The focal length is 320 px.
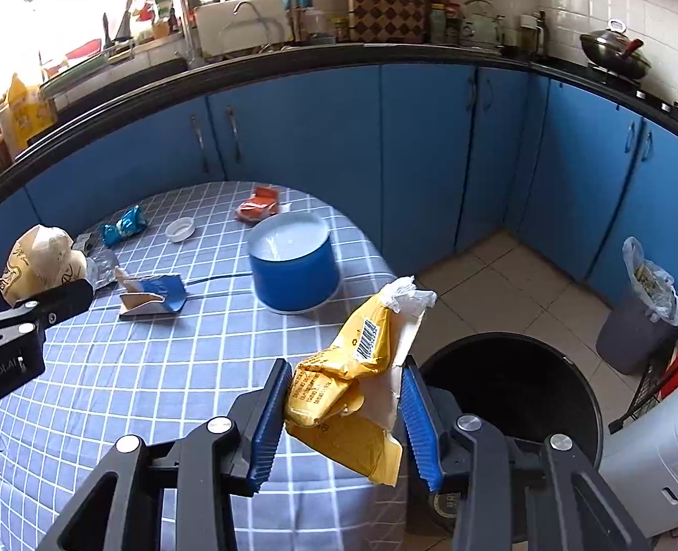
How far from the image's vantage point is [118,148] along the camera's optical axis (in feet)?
1.326

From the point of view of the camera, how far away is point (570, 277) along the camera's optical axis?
105.6 centimetres

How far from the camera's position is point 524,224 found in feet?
3.807

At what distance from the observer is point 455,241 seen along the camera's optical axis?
111.5cm

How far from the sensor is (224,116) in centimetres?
48.2

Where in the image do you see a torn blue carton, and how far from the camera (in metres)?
(153,295), 0.254 metres

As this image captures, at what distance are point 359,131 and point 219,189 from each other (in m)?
0.355

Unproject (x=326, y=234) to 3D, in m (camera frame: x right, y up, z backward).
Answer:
(-0.010, 0.032, -0.251)

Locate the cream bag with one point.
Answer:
(42, 259)

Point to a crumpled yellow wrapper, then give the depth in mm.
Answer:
[344,388], 107 mm

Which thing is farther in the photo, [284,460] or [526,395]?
[526,395]

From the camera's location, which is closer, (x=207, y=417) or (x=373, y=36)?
(x=207, y=417)

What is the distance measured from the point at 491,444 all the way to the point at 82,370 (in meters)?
0.330

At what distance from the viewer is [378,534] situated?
13.6cm

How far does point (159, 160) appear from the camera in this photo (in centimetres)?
46.0

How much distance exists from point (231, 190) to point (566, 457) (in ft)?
1.544

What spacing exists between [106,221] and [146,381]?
1.215ft

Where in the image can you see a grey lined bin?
(643, 311)

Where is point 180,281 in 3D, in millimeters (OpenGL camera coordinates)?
(-153, -5, -280)

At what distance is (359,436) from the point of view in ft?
0.371

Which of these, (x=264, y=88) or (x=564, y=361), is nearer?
(x=564, y=361)

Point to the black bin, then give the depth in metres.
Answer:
(514, 388), 0.340 metres
